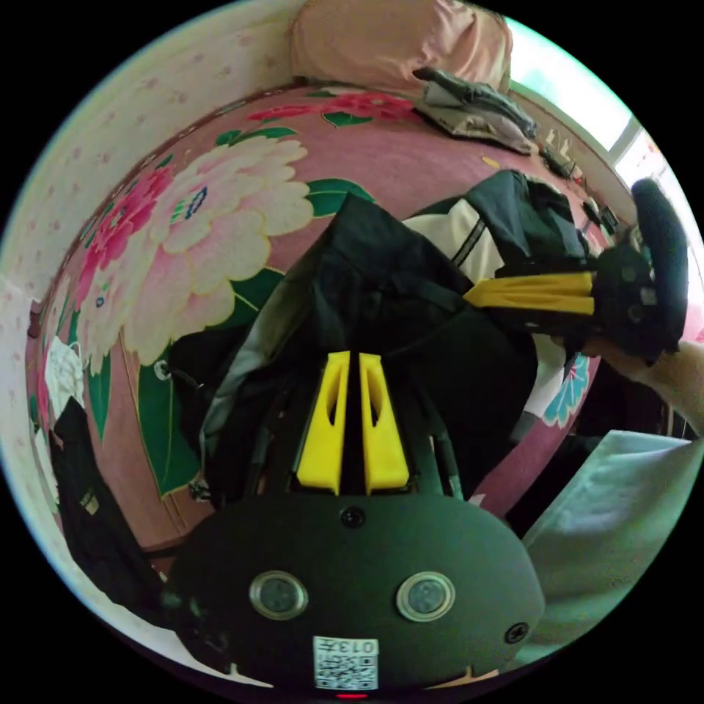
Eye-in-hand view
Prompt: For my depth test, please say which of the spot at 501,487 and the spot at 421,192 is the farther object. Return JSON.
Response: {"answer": "spot at 421,192"}

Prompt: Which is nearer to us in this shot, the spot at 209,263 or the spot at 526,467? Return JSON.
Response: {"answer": "spot at 526,467"}

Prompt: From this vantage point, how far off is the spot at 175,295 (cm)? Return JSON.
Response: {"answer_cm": 28.1}

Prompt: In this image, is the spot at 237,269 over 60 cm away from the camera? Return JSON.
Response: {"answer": false}

